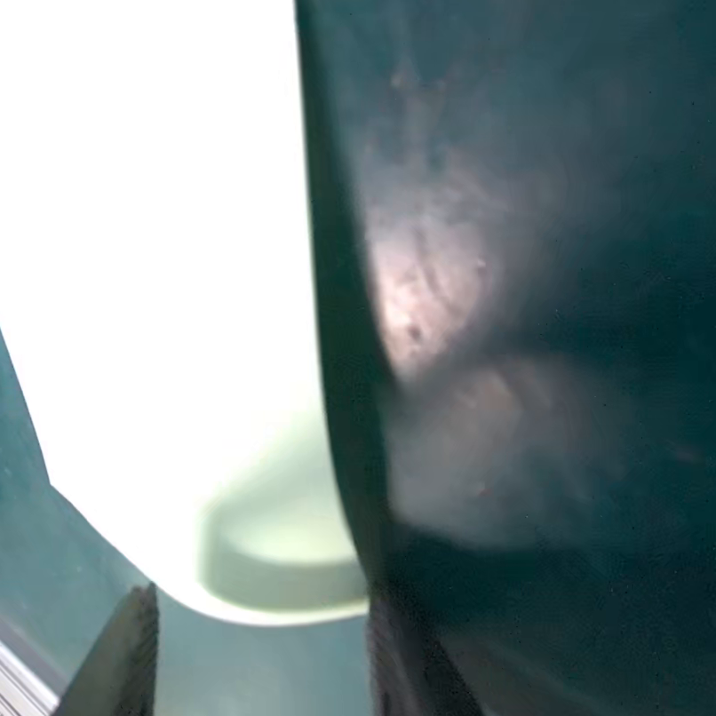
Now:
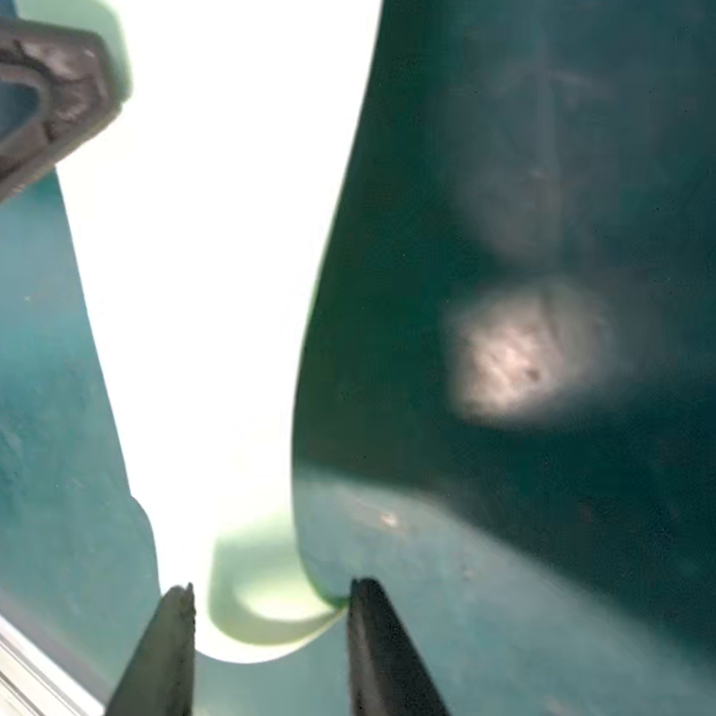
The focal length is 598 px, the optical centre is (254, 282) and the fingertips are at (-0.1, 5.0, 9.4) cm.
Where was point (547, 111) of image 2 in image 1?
[399, 1]
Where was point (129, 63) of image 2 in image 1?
out of view
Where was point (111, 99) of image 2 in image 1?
out of view
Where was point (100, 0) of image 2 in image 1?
out of view
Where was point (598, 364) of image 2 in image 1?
[481, 316]
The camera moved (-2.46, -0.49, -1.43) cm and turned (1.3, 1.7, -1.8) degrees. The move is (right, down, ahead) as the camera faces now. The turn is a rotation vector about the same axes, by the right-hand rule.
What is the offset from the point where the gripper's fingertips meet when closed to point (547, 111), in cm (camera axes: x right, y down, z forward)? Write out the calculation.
In image 1: (399, 1)
Lens distortion: small
Corrected for the turn = (399, 1) rotated by (-1.3, -1.7, 1.8) degrees = (387, 24)
Parallax in x = 387 - 547 = -160 px
Pixels from centre = 387 - 254 = 133 px
Depth = (focal length × move right - pixels from centre × move ahead) / parallax = (598 × (-2.46) - 133 × (-1.43)) / (-160) = (-1471.08 - (-190.19)) / (-160) = -1280.89 / (-160) = 8.0 cm
Right of the camera ≈ 3.9 cm
Down from the camera ≈ -2.1 cm
From the fingertips = (right, down, depth) - fingertips = (3.9, -2.1, 8.0) - (-0.1, 5.0, 9.4) = (4.0, -7.1, -1.4) cm
Is that point where the fingertips would close? no
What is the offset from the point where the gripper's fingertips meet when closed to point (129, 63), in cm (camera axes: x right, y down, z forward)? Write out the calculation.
In image 1: out of view, so can't triangulate
Estimated depth ≈ 11.4 cm
Right of the camera ≈ -2.4 cm
Down from the camera ≈ -3.9 cm
From the fingertips = (right, down, depth) - fingertips = (-2.4, -3.9, 11.4) - (-0.1, 5.0, 9.4) = (-2.3, -8.9, 2.0) cm
Is that point where the fingertips would close? no
